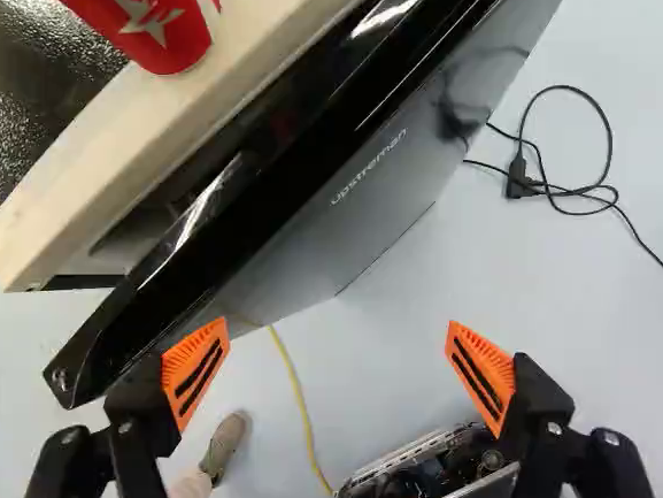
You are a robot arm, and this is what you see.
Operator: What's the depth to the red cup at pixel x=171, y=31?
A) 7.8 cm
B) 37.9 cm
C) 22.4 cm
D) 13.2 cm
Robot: D)
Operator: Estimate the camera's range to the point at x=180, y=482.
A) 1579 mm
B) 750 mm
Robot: B)
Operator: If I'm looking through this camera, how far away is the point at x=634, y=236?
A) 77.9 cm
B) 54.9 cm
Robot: A)
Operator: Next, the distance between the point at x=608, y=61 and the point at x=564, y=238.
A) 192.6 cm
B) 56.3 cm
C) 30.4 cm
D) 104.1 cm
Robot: B)
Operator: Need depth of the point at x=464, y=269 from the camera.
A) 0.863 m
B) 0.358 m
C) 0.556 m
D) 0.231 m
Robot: A)
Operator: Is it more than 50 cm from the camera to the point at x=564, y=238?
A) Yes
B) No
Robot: A)
